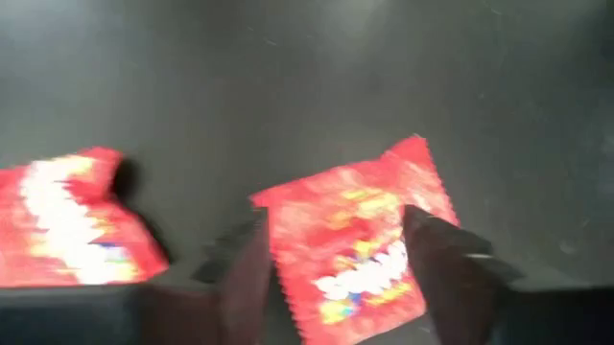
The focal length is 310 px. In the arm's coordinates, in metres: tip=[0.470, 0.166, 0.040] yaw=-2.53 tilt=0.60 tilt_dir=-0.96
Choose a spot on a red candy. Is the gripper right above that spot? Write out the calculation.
Red candy: pixel (355, 235)
Going straight down, the gripper lands at: (330, 227)
Gap right in the image: about 0.011 m
Gap up in the image: about -0.003 m
Image right, in the arm's axes = (cos(yaw), sin(yaw)) = (cos(-2.53), sin(-2.53)) = (-0.819, -0.574)
Image up, in the arm's axes = (-sin(yaw), cos(yaw)) = (0.574, -0.819)
Move = gap right * image right + gap up * image up = 0.011 * (-0.819, -0.574) + (-0.003) * (0.574, -0.819) = (-0.011, -0.004) m
Goal = tip + move = (0.470, 0.166) + (-0.011, -0.004) = (0.459, 0.162) m
Length of the move = sqrt((-0.011)^2 + (-0.004)^2) = 0.012 m
Lined up (within 0.02 m)? 0.012 < 0.02, so yes
